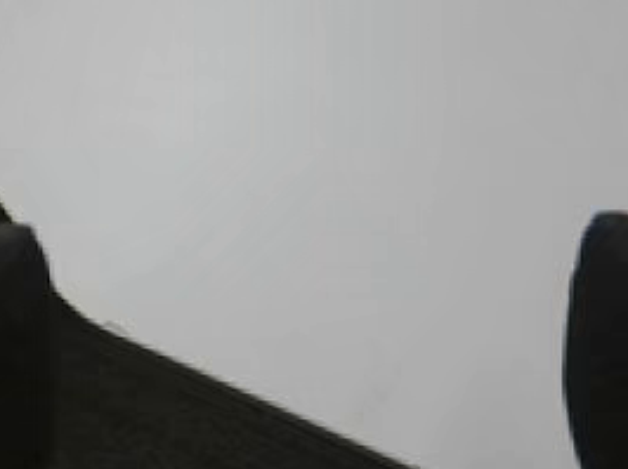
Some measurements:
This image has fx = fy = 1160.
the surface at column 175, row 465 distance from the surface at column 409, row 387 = 28.0 inches
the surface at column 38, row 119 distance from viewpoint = 13.1 inches
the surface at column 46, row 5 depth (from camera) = 13.5 inches
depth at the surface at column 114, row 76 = 13.3 inches
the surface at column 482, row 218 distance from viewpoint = 12.9 inches
